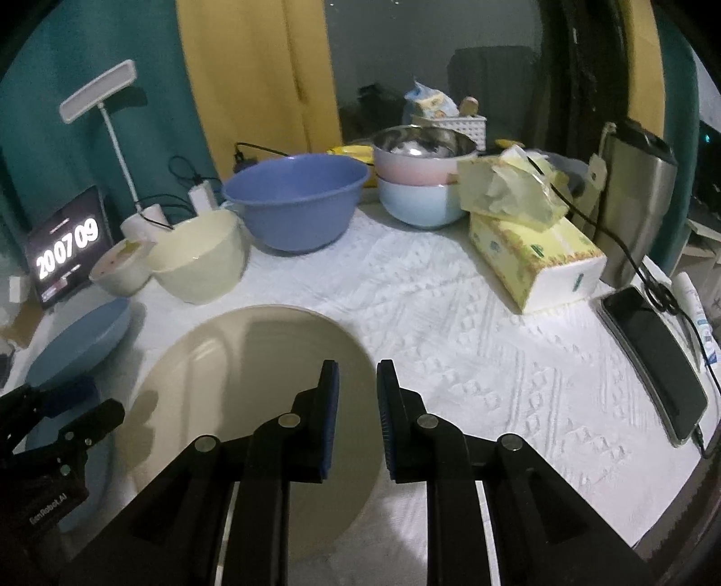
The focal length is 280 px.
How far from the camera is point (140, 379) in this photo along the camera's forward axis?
20.3 cm

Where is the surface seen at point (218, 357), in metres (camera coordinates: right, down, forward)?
(-0.115, 0.052, 0.207)

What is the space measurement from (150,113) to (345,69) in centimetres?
44.8

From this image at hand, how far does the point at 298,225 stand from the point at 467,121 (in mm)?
301

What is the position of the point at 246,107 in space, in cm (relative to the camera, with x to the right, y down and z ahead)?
(-17.3, -29.1, 33.7)

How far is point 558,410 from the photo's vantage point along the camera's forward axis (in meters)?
0.139

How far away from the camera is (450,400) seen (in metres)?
0.165

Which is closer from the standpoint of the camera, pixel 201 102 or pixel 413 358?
pixel 413 358

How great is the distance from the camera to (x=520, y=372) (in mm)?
167

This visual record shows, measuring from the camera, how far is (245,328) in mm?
217

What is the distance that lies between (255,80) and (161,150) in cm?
21.4

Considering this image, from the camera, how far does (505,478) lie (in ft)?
0.168

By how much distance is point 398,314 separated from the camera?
227mm

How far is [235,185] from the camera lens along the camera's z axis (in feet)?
0.955

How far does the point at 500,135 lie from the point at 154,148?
109.6 centimetres

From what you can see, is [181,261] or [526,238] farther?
[181,261]

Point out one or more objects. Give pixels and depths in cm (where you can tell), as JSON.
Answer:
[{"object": "phone", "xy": [654, 361]}, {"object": "cream bowl", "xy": [198, 257]}, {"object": "white cloth", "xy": [451, 316], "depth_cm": 21.7}, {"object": "big blue bowl", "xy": [295, 203], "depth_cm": 22.9}, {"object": "tissue box", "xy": [532, 257], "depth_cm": 17.7}, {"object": "small pink bowl", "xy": [120, 268], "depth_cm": 26.6}]

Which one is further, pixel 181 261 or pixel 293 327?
pixel 181 261
